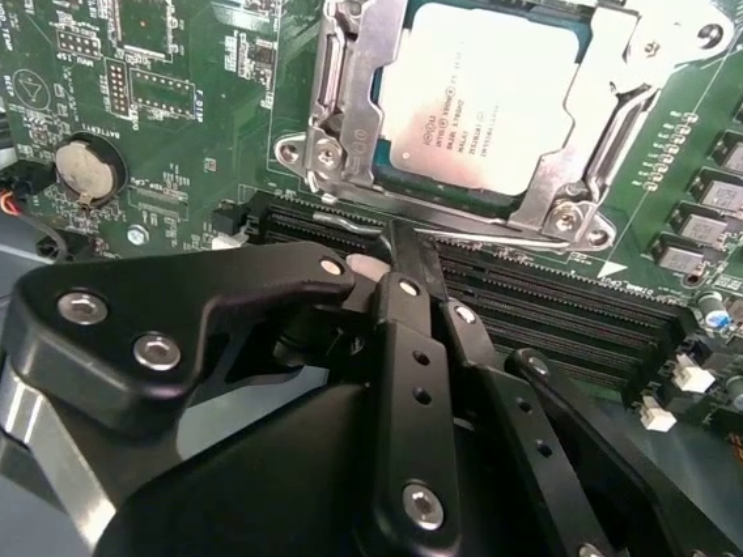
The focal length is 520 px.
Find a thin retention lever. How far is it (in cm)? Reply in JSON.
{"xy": [476, 237], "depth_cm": 16.1}
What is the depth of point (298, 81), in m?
0.145
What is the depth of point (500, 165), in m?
0.139
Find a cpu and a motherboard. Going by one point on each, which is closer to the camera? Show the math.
Cpu: at (497, 101), depth ≈ 12.9 cm
Motherboard: at (149, 86), depth ≈ 15.4 cm
Comparison: 12.9 < 15.4
Closer: cpu
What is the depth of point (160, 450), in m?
0.069
